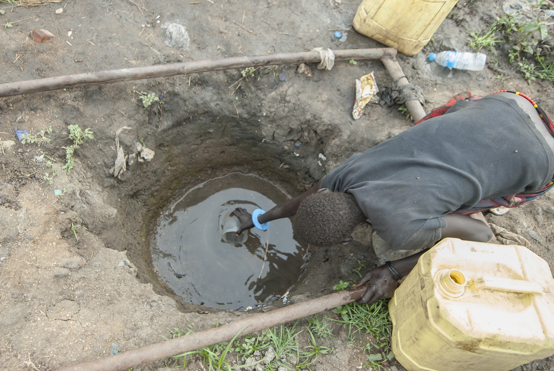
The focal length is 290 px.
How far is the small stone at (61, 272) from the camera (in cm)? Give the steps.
Endpoints: (51, 271), (70, 271)
Actual size ≈ 11.3 cm
Size in pixels = 70 − 51 = 19 px
Distance = focal length × actual size ÷ size in pixels = 290 × 11.3 ÷ 19 = 172.5 cm
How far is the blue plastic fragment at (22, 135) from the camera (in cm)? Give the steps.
Endpoints: (15, 126), (26, 136)
Actual size ≈ 9.9 cm
Size in pixels = √((26 − 15)² + (136 − 126)²) = 15 px
Distance = focal length × actual size ÷ size in pixels = 290 × 9.9 ÷ 15 = 191.4 cm
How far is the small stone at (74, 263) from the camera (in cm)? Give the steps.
Endpoints: (60, 265), (85, 261)
Actual size ≈ 16.3 cm
Size in pixels = √((85 − 60)² + (265 − 261)²) = 25 px
Distance = focal length × actual size ÷ size in pixels = 290 × 16.3 ÷ 25 = 189.1 cm
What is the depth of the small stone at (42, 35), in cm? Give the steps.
Endpoints: (31, 35), (54, 35)
Actual size ≈ 17.9 cm
Size in pixels = 54 − 31 = 23 px
Distance = focal length × actual size ÷ size in pixels = 290 × 17.9 ÷ 23 = 225.7 cm
